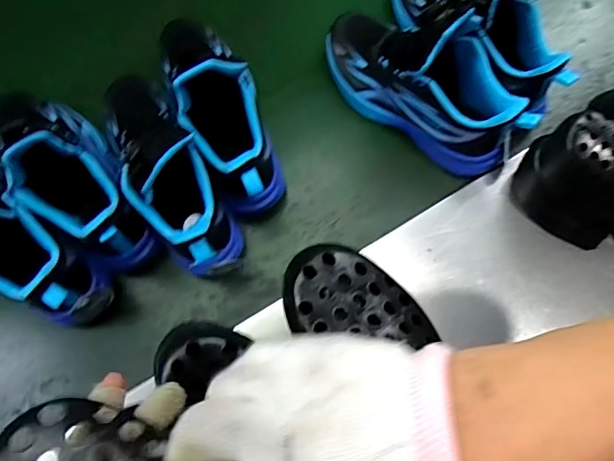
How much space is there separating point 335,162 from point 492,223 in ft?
0.681

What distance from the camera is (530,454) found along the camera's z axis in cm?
14.7

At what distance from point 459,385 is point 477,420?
1.3 cm

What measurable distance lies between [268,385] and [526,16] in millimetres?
560

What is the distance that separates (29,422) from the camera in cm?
22.9

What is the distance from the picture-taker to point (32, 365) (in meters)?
0.566

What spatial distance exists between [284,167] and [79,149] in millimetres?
231

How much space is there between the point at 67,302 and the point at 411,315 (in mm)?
374

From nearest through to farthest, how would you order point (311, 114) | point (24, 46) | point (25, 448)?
point (25, 448) < point (311, 114) < point (24, 46)

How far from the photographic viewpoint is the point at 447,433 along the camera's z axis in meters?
0.147

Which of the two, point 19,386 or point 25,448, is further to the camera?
point 19,386

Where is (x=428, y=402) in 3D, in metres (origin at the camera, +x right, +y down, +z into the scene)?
(0.040, 0.056, 0.153)

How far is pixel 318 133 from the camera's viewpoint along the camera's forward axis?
24.69 inches

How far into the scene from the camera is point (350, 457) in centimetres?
14.7

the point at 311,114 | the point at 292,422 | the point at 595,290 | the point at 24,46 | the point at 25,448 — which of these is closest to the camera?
the point at 292,422

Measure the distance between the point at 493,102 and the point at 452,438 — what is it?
486 millimetres

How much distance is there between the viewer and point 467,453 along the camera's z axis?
5.69 inches

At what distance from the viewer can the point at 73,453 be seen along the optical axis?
0.223 metres

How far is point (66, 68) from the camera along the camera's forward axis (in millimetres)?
934

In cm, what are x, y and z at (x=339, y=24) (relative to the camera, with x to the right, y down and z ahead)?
(4.2, -26.1, 62.7)

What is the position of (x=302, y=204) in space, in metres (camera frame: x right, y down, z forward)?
(-0.005, -0.032, 0.608)

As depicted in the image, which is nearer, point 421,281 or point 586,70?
point 421,281

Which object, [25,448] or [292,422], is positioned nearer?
[292,422]
